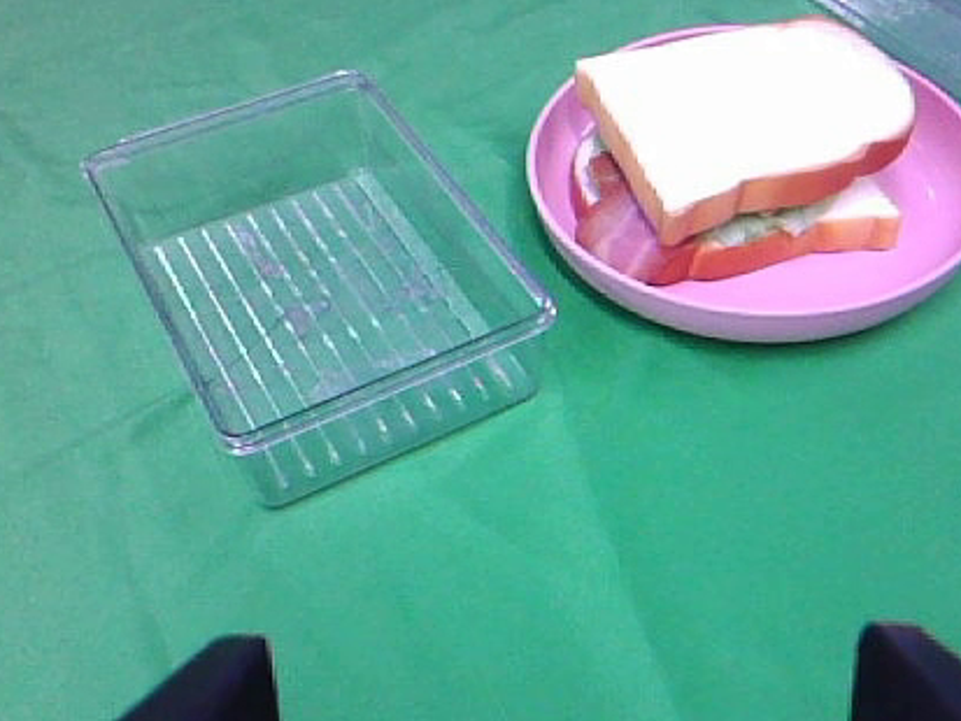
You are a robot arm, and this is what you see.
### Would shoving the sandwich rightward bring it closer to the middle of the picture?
No.

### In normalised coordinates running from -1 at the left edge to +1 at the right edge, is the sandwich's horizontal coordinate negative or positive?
Positive.

